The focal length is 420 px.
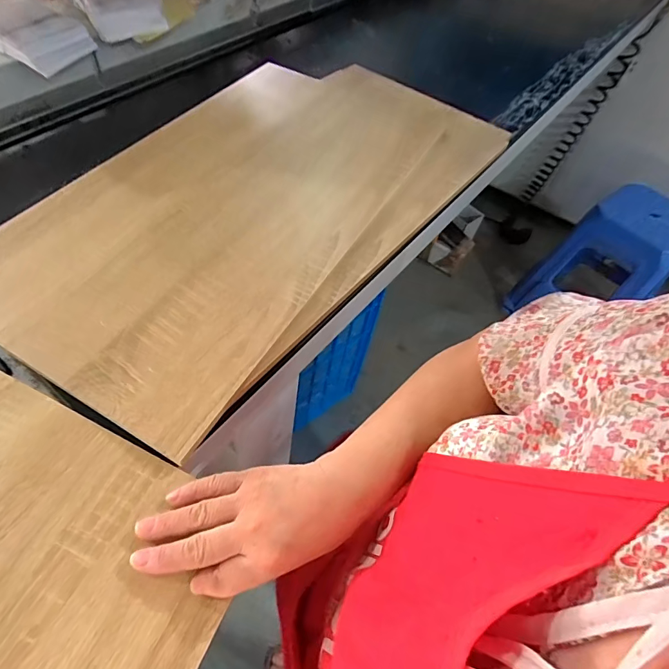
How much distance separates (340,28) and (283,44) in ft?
0.477

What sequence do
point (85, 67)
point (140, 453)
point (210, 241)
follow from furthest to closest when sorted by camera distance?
point (85, 67)
point (210, 241)
point (140, 453)

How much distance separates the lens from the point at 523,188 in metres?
2.292

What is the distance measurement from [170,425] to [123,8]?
0.682 meters

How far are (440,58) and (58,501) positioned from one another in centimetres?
126.6

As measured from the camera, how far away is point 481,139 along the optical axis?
75.9 centimetres

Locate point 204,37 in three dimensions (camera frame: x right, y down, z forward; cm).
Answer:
(-25.3, -56.7, 80.8)

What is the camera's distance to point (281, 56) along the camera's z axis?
102.3cm

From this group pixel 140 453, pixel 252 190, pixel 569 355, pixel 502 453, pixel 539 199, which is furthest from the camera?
pixel 539 199

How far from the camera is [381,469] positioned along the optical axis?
1.007 ft

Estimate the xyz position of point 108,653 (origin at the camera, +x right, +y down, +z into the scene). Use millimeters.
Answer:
(-145, 205, 243)

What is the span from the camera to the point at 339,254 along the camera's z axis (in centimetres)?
49.5

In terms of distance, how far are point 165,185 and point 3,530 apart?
41.6 centimetres

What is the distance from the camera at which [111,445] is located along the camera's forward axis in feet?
1.067

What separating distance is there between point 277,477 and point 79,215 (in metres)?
0.393

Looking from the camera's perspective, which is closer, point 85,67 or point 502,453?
point 502,453

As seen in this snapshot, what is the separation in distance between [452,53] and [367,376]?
0.991 meters

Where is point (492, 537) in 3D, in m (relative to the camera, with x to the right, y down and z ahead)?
(0.078, 0.103, 0.212)

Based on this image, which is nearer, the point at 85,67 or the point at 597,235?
the point at 85,67

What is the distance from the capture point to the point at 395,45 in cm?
111.2

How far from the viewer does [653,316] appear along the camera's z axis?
23.2 centimetres

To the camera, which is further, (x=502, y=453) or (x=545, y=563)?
(x=502, y=453)

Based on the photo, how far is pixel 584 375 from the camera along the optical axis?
22.6 centimetres
